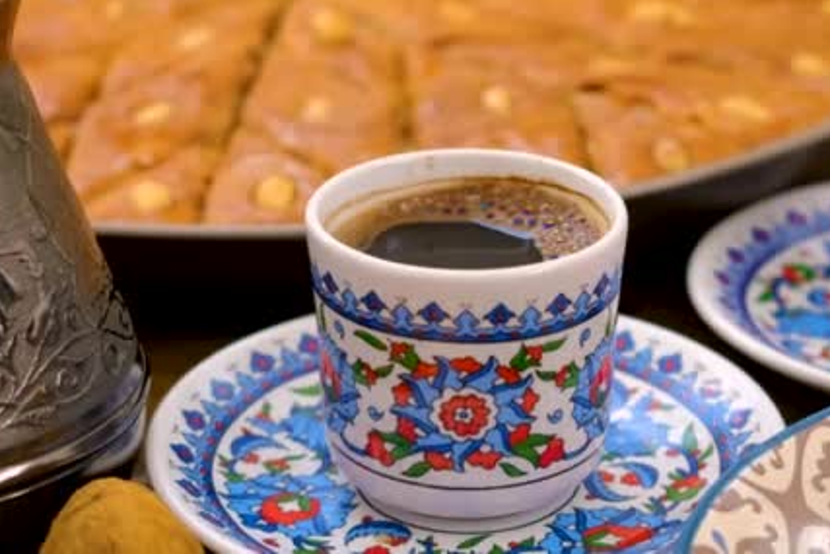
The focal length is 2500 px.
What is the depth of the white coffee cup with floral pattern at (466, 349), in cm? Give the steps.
Edges: (466, 149), (466, 532)
Physical span ≈ 7.7 cm
Span in the image = 532 − 149 = 383 px
Depth = focal length × physical span / span in the image = 2500 × 7.7 / 383 = 50.3 cm
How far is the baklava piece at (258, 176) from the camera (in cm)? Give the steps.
Edges: (214, 175), (302, 217)
Physical span ≈ 2.5 cm
Span in the image = √((302 − 214)² + (217 − 175)²) = 98 px
Depth = focal length × physical span / span in the image = 2500 × 2.5 / 98 = 63.8 cm
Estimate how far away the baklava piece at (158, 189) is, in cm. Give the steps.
Edges: (87, 215), (218, 158)
Physical span ≈ 3.6 cm
Span in the image = √((218 − 87)² + (215 − 158)²) = 143 px
Depth = focal length × physical span / span in the image = 2500 × 3.6 / 143 = 62.9 cm
